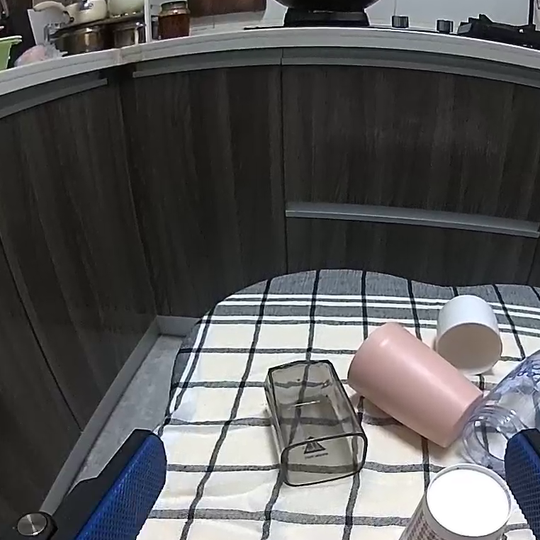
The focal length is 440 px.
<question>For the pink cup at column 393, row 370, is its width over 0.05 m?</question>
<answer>Yes</answer>
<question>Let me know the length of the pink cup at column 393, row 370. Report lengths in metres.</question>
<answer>About 0.108 m</answer>
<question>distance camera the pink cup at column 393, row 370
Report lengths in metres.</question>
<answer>About 0.363 m</answer>
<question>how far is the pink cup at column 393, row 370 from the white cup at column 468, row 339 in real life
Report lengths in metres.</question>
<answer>About 0.101 m</answer>
